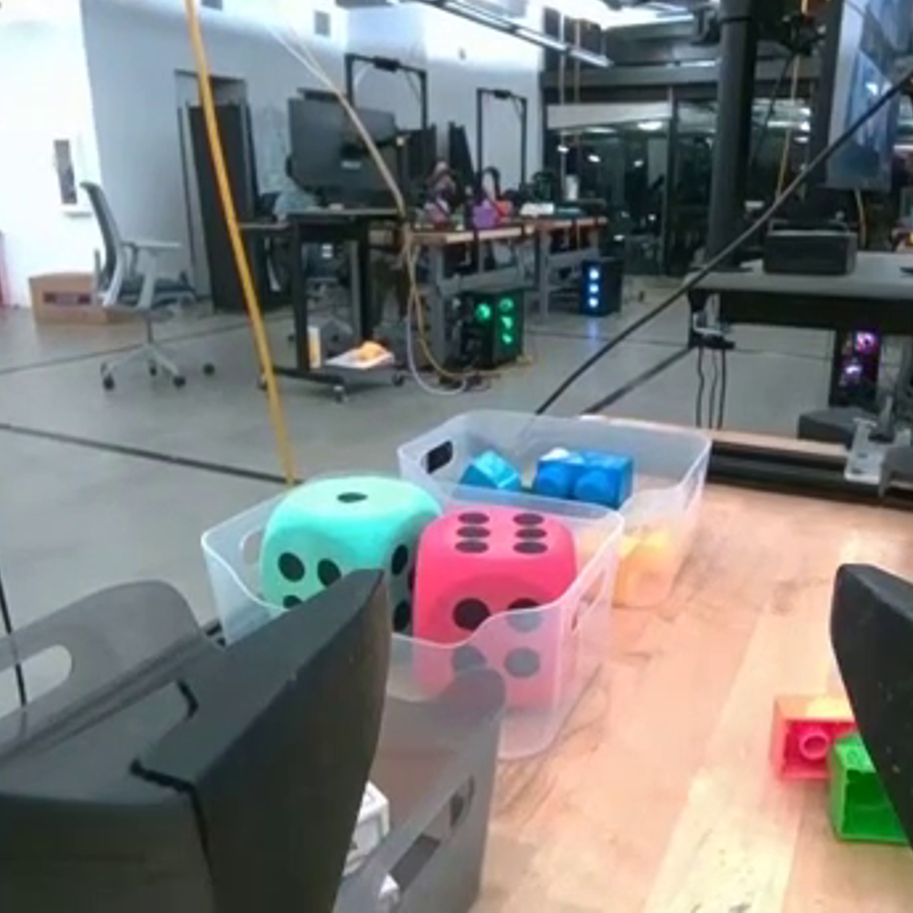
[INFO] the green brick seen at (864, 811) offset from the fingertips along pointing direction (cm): 18.5
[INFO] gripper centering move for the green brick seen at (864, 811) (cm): right 13.0, down 20.8
